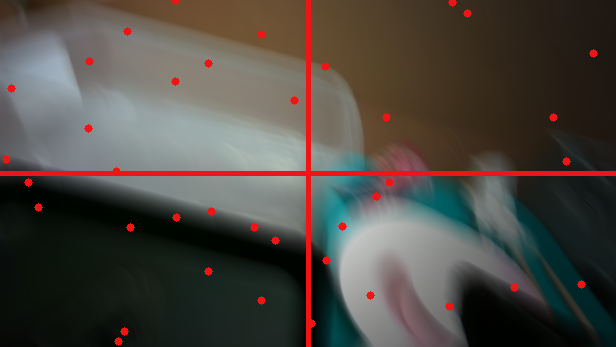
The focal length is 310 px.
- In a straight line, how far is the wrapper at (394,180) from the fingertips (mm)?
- 318 millimeters.
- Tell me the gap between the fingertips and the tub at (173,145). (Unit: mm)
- 195 millimeters.
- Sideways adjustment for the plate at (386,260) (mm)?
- 76 millimeters to the right.
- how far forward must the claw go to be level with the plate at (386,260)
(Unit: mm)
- 165 millimeters.
